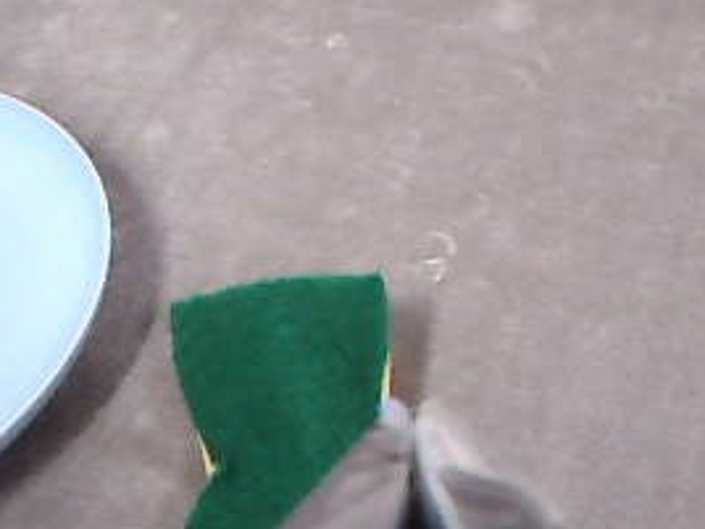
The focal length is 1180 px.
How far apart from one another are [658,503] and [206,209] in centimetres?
19.5

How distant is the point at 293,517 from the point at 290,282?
26.4cm

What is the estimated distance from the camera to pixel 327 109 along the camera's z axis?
47.1 centimetres

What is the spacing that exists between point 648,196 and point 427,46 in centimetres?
12.0

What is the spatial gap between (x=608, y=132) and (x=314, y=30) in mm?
137

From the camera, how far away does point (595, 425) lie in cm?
36.8

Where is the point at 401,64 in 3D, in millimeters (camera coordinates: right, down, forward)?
(20, -82, 484)

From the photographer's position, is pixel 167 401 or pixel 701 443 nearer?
pixel 701 443

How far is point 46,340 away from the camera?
39.8 centimetres

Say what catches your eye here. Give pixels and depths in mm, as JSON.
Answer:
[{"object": "cloth", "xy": [269, 417], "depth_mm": 343}]

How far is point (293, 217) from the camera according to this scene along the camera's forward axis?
436 millimetres

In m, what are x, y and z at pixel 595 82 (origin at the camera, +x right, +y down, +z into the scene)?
(0.097, -0.073, 0.466)

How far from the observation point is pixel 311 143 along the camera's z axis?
18.10 inches

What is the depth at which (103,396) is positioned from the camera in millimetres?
394

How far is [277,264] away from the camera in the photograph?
1.386 ft

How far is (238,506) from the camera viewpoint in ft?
1.081

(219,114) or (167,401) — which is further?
(219,114)

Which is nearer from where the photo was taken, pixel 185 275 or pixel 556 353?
pixel 556 353
